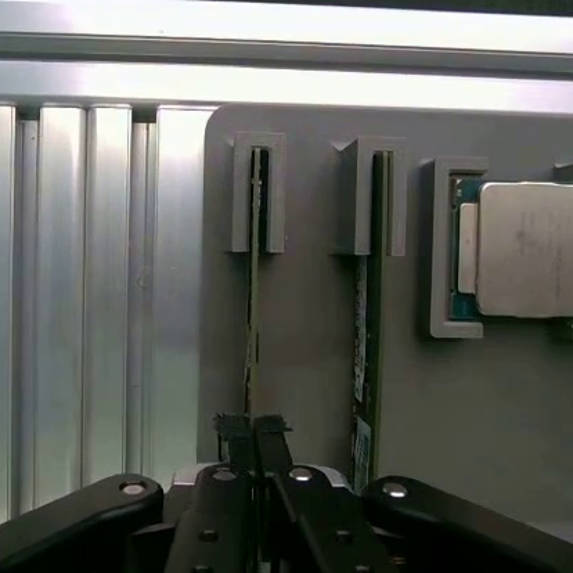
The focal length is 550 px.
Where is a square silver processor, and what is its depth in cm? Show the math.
Pixel: (536, 249)
Endpoints: (536, 182), (536, 317)
Apparent size = 317 - 182 = 135 px
Actual size: about 4.3 cm
Distance from the camera = focal length * actual size / apparent size = 550 * 4.3 / 135 = 17.5 cm
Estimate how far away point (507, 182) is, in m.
0.18
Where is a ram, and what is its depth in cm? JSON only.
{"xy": [253, 270], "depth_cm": 16.0}
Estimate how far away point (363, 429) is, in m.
0.17
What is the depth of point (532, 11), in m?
1.06
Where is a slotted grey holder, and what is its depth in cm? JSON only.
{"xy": [442, 280], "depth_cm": 17.4}
